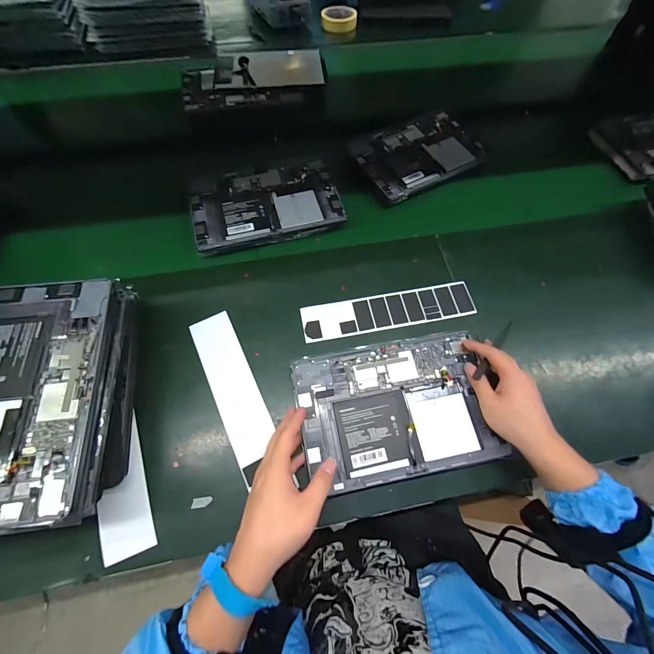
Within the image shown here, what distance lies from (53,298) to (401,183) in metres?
0.549

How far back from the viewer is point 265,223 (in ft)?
1.719

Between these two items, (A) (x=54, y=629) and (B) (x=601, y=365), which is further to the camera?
(A) (x=54, y=629)

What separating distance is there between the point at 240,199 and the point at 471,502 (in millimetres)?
951

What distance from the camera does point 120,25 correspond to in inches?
28.36

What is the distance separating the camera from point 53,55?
2.500 ft

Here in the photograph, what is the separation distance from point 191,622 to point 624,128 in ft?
3.376

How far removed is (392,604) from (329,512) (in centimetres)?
10.2

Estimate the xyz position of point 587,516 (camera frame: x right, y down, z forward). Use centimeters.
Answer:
(26.2, 19.1, 31.4)

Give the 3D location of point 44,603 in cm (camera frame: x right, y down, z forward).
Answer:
(-80.0, 78.1, 88.4)

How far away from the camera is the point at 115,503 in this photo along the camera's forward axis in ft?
1.221

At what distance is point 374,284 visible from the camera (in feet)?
1.637

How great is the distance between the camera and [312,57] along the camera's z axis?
2.329 ft

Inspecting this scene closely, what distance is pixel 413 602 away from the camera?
1.013 ft

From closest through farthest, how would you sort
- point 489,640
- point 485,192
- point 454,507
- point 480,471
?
point 489,640
point 480,471
point 454,507
point 485,192

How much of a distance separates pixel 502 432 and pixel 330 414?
0.208 meters

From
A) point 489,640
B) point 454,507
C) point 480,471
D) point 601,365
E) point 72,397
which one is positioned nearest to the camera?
point 489,640

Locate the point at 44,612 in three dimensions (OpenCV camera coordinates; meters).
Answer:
(-0.793, 0.803, 0.880)

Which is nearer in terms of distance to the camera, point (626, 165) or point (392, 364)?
point (392, 364)

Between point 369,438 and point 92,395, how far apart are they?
1.023ft

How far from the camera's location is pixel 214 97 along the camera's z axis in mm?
655

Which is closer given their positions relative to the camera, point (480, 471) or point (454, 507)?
point (480, 471)

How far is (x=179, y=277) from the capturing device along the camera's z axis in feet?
1.565
